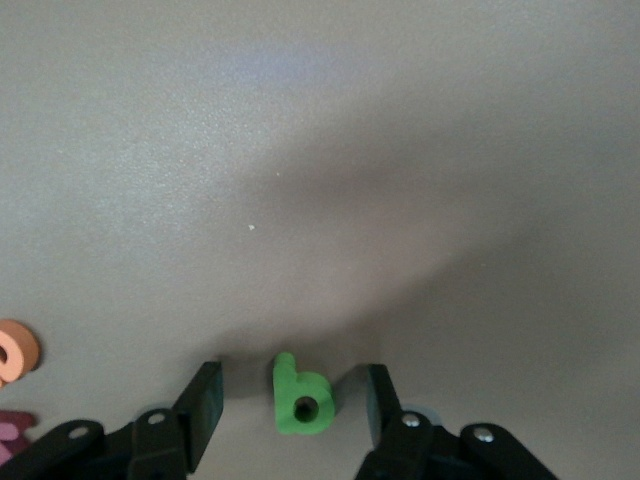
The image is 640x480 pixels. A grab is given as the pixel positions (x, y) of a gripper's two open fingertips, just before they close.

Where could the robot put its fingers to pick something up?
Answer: [[251, 391], [359, 391]]

